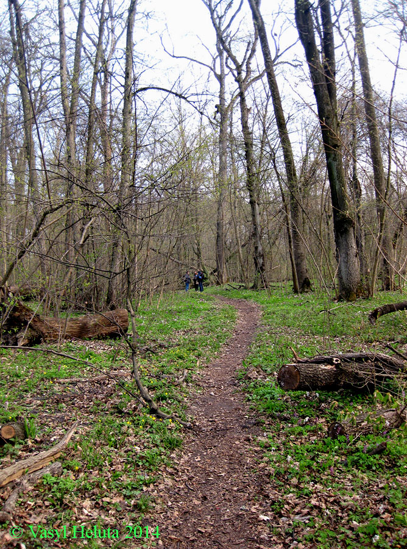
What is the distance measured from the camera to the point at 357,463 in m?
3.77

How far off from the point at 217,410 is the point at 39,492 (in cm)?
293

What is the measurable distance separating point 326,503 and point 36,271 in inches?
287

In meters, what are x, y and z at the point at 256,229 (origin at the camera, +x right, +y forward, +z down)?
(2.99, 20.42, -2.51)

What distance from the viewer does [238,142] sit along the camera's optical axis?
19.4m

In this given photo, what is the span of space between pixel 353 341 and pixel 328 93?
800 cm

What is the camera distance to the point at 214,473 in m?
4.14

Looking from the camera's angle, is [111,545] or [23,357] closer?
[111,545]

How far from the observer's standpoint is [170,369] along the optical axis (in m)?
7.13

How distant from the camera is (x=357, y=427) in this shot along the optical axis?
437 centimetres

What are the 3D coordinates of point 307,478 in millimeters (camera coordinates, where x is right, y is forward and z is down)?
(1056, 3703, 2072)

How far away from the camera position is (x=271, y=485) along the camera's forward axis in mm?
3781

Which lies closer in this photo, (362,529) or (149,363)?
(362,529)

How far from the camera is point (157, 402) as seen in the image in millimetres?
5684

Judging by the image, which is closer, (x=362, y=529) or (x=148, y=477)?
(x=362, y=529)

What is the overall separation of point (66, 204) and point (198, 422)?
3.61 m

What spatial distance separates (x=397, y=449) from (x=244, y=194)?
21409 millimetres

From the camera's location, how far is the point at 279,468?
397cm

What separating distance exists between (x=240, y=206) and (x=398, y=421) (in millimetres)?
23006

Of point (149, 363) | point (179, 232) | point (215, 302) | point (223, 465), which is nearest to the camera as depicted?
point (223, 465)

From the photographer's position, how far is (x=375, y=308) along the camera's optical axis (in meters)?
8.29

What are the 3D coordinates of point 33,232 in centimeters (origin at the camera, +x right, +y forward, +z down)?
(-273, 585, -67)

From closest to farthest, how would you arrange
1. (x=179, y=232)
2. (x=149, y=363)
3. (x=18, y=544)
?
1. (x=18, y=544)
2. (x=149, y=363)
3. (x=179, y=232)
